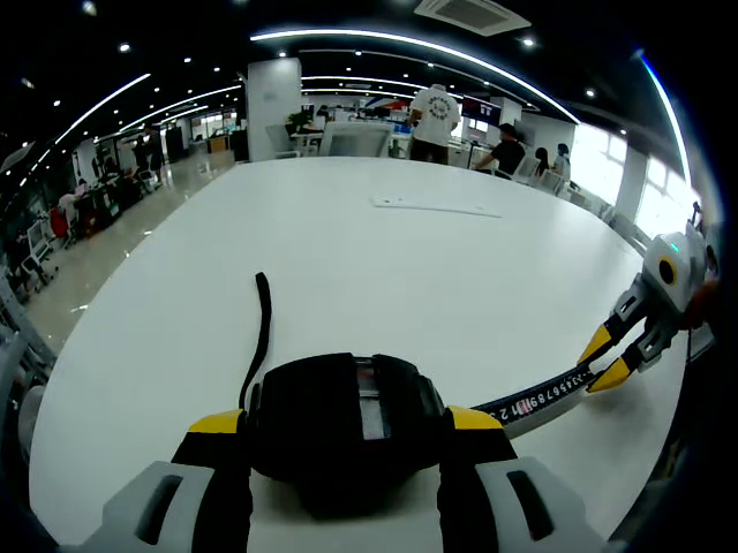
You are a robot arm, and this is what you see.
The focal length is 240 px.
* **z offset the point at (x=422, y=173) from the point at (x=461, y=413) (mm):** 549
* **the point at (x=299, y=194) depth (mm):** 469
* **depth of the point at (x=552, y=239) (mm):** 374
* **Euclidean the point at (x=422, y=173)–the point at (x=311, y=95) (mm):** 5888
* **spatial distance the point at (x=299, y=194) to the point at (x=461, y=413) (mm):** 489
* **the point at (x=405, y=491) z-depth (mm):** 108
